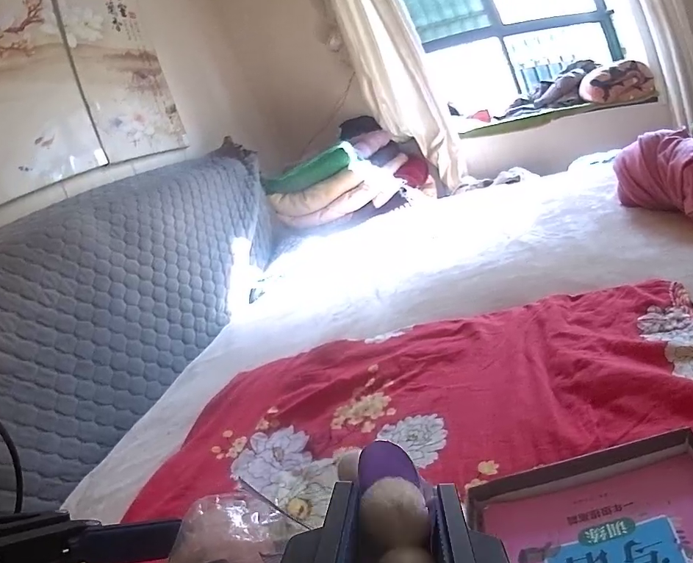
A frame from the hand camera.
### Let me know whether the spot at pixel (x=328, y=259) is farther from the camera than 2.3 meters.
No

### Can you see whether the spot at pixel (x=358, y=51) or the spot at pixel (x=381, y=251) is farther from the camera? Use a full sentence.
Between the spot at pixel (x=358, y=51) and the spot at pixel (x=381, y=251), the object deeper in the scene is the spot at pixel (x=358, y=51).

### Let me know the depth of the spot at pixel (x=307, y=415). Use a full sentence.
Measured from the camera, the spot at pixel (x=307, y=415) is 0.68 meters away.

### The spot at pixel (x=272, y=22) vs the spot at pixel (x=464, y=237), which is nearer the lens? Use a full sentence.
Of the two, the spot at pixel (x=272, y=22) and the spot at pixel (x=464, y=237), the one nearest the camera is the spot at pixel (x=464, y=237).

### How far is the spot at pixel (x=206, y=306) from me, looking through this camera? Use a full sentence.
The distance between the lens and the spot at pixel (x=206, y=306) is 1.40 meters.

